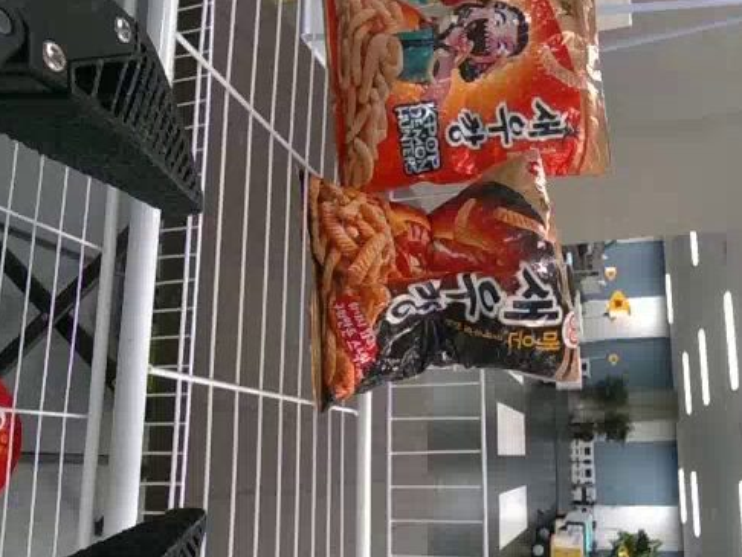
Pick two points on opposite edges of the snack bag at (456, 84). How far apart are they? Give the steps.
Actual size ≈ 19.9 cm
Opposite edges: (333, 95), (598, 73)
Size in the image = √((598 - 333)² + (95 - 73)²) = 266 px
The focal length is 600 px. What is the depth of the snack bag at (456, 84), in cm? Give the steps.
Distance from the camera = focal length · actual size / size in the image = 600 · 19.9 / 266 = 44.9 cm
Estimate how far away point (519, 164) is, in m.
0.422
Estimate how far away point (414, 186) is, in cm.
50.5
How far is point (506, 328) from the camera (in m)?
0.403
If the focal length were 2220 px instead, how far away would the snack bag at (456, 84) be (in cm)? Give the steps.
Distance from the camera = focal length · actual size / size in the image = 2220 · 19.9 / 266 = 166.1 cm
